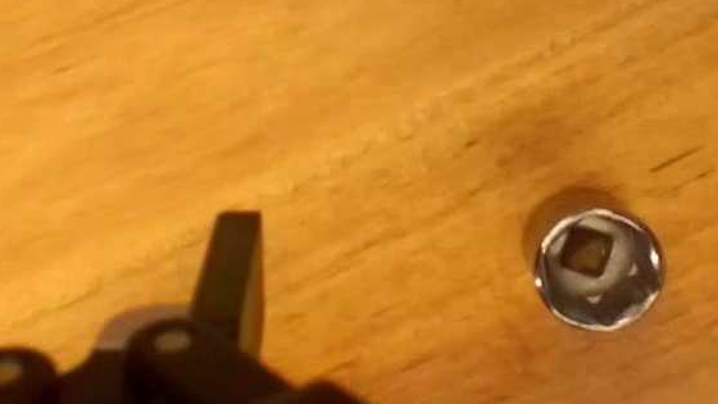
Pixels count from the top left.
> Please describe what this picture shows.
A shiny socket stands on a wood-grained surface, with part of a dark gripper visible at the lower left.
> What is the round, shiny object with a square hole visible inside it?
A socket for a wrench
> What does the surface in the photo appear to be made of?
The surface appears to be made of wood.
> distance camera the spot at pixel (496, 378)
About 23.5 centimeters
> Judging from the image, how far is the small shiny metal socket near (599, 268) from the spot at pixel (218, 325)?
About 12.3 centimeters
